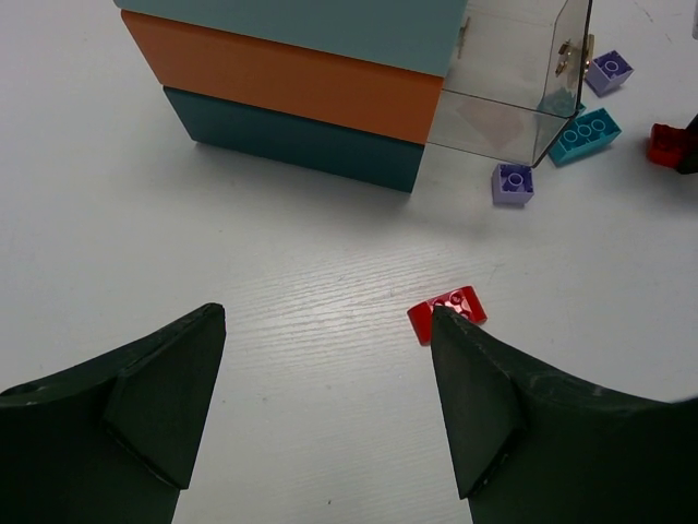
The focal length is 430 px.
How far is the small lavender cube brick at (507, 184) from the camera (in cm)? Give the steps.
True span ≈ 3.7 cm
Edges: (492, 184), (532, 184)
Span in pixels = 532 - 492 = 40 px
Distance from the camera = focal length · true span / span in pixels = 430 · 3.7 / 40 = 39.8 cm
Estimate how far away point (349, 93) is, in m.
0.30
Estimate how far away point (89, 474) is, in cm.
7.2
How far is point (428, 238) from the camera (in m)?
0.40
